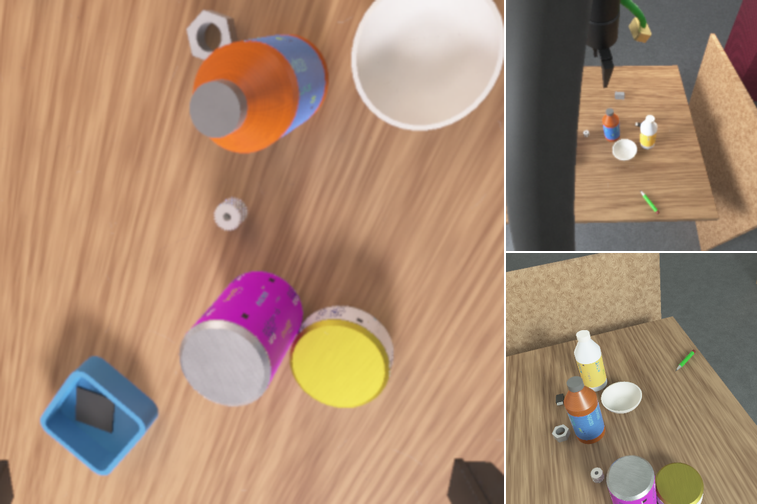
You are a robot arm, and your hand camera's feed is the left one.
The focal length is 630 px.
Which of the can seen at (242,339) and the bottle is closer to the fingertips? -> The bottle
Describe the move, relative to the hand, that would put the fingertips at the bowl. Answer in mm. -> 147 mm right, then 58 mm up, then 373 mm forward
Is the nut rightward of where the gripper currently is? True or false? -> False
